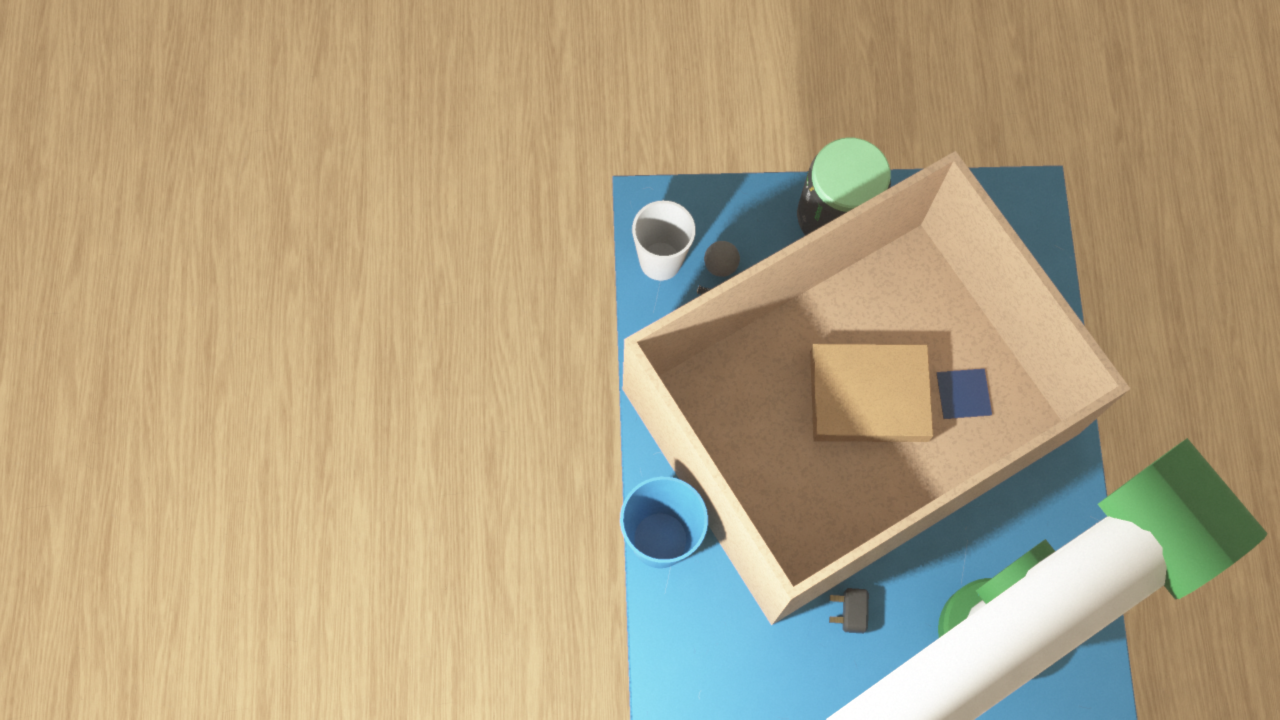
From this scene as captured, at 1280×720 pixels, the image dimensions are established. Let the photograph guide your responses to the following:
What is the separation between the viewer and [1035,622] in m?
1.09

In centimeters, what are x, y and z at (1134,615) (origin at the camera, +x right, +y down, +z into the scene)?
(74.8, 38.7, 227.4)

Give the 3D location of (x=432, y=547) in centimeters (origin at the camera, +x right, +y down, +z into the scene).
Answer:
(-31.5, 28.5, 228.2)

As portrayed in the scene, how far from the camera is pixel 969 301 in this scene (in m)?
1.68

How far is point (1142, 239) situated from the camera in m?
2.47

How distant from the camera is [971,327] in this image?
5.487ft

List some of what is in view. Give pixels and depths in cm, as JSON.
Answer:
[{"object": "tile", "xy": [964, 393], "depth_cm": 164.6}, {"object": "ball", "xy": [721, 258], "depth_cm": 165.3}]

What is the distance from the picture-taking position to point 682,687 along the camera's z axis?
1546mm

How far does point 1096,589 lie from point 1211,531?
0.09 metres

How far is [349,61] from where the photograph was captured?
253.4 cm

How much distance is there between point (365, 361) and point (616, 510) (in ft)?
1.52

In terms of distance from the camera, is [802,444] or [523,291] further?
[523,291]

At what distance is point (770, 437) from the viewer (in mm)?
1628

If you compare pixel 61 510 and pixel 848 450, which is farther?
pixel 61 510

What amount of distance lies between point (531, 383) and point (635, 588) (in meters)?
0.83

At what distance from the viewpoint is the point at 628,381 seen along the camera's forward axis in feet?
5.20

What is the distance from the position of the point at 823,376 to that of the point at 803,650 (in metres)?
0.29

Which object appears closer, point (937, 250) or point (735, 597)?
point (735, 597)
